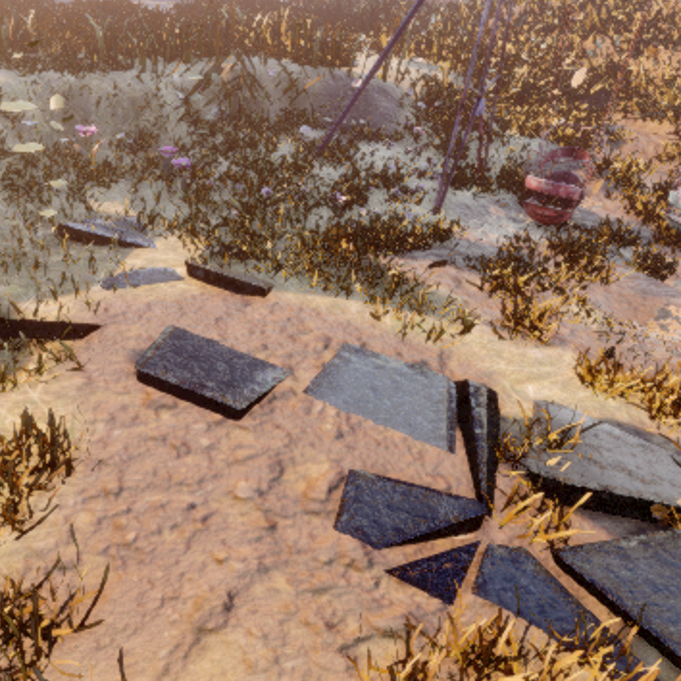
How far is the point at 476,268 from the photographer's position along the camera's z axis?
381 inches

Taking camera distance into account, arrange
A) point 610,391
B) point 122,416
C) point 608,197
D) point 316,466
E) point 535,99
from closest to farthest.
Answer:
point 316,466, point 122,416, point 610,391, point 608,197, point 535,99

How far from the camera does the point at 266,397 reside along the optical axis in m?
6.39

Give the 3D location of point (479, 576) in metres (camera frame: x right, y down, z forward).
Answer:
(1.08, 1.82, 4.53)

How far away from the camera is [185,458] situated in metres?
5.46

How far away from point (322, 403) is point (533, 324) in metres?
3.25

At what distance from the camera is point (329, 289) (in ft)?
28.3

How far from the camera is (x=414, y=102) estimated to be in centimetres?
1819

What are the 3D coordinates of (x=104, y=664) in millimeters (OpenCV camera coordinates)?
(-1462, 2012, 3565)

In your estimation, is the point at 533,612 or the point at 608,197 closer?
the point at 533,612

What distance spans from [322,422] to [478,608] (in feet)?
7.99

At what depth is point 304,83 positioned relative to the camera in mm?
18055

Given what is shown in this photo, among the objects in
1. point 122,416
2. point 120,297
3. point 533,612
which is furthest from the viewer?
point 120,297

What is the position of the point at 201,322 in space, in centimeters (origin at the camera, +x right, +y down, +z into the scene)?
(-170, -18, 762)

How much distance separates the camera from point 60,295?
25.8 feet

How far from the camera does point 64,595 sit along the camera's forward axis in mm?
4076

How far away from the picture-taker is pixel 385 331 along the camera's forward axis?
7848mm

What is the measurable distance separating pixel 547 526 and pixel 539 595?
2.02ft

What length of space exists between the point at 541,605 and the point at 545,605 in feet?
0.09

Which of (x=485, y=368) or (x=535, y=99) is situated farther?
(x=535, y=99)

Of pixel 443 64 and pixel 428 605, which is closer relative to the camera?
pixel 428 605

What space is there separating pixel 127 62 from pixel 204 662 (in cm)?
1509

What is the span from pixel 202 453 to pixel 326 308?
3.23 m
